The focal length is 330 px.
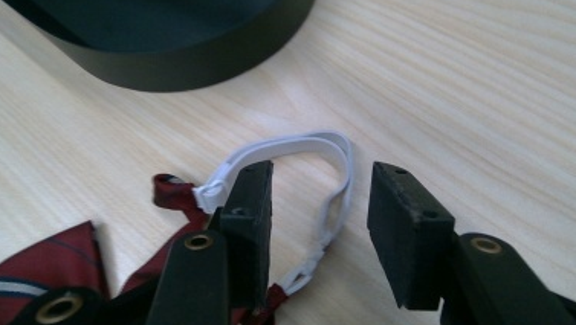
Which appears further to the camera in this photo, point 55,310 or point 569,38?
point 569,38

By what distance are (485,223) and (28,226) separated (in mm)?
190

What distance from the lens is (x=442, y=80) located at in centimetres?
15.5

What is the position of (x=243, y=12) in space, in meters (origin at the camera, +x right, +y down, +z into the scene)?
(-0.023, -0.078, 0.172)

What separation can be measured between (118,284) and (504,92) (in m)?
0.186

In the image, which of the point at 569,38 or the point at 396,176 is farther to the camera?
the point at 569,38

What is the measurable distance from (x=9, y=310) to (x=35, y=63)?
0.122 meters

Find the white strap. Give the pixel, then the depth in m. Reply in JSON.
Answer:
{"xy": [286, 150], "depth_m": 0.143}

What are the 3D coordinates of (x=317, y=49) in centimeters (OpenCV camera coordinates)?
(1.4, -5.6, 16.5)

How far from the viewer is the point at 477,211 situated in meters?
0.133

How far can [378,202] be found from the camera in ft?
0.302

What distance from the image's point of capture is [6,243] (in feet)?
0.455

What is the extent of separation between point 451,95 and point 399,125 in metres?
0.030

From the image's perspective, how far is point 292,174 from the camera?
0.467ft

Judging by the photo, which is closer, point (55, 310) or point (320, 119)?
point (55, 310)

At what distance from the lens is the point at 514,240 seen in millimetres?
129

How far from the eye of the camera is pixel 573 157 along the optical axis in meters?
0.139

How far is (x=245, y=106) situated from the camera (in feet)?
0.512
